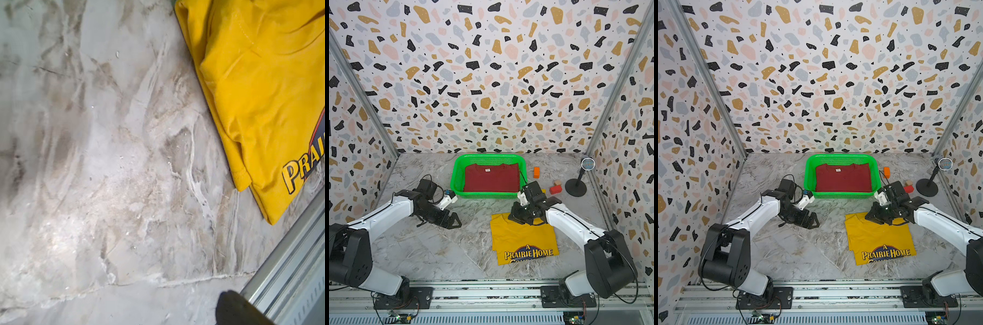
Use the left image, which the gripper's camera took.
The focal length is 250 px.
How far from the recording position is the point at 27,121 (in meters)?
0.13

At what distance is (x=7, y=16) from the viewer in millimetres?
117

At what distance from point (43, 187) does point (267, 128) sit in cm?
21.1

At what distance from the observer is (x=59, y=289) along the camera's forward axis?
154 mm

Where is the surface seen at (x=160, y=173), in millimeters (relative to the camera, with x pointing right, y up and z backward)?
(-4, -8, -200)

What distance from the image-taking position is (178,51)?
0.650 feet

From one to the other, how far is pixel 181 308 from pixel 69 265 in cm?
12.4

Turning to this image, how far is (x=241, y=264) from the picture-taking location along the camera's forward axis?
0.29 meters

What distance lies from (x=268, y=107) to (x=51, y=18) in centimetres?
20.3

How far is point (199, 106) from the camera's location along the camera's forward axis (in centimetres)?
22.0

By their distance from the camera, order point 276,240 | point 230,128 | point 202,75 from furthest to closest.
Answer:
point 276,240
point 230,128
point 202,75

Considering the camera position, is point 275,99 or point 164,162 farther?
point 275,99

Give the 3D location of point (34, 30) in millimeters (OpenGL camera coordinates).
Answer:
(-72, 70, -127)

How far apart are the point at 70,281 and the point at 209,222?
0.14 meters

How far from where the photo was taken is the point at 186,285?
0.776 feet

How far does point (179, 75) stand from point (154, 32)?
3.7 centimetres

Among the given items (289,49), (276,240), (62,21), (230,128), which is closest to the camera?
(62,21)

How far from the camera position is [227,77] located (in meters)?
0.21

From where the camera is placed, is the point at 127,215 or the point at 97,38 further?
the point at 127,215

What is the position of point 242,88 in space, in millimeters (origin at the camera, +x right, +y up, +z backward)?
(63, 57, -229)

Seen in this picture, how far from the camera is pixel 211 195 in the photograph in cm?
24.4

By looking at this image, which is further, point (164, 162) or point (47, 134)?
point (164, 162)

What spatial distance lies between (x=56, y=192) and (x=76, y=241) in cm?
3.6
